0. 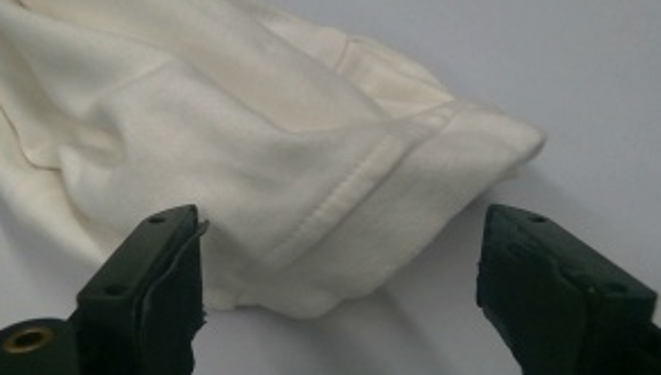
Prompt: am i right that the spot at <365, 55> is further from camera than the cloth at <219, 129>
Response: yes

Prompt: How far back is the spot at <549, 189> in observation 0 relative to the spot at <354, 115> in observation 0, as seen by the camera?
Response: 41 mm.

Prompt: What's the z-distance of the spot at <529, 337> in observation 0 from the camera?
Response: It's roughly 81 mm from the lens.

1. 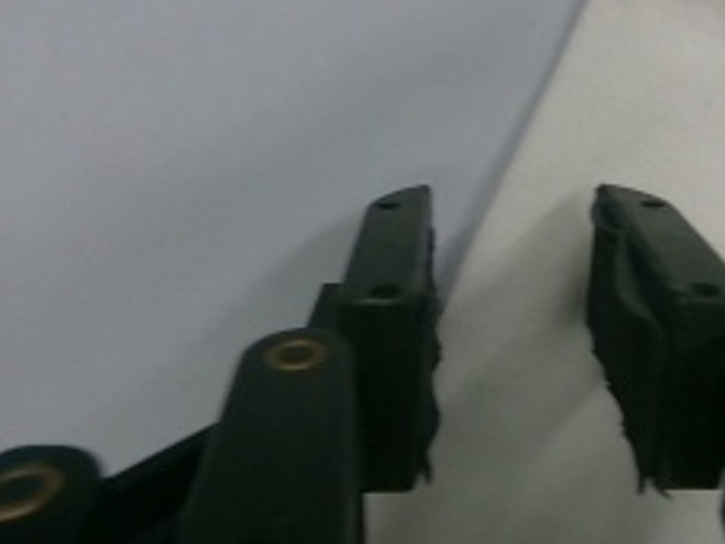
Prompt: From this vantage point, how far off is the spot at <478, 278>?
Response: The camera is 109 mm from the spot at <478, 278>.

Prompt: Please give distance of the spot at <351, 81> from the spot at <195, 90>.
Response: Roughly 27 mm in a straight line.

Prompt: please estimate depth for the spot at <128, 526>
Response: Roughly 68 mm from the viewpoint.

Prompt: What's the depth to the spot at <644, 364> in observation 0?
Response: Around 66 mm.

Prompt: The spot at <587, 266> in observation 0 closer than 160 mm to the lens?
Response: yes

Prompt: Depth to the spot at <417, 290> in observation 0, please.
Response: Close to 139 mm.

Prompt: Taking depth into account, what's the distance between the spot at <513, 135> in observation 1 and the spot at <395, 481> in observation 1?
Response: About 62 mm, straight-line.

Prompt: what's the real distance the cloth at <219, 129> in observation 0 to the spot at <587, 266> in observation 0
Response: Straight line: 70 mm.

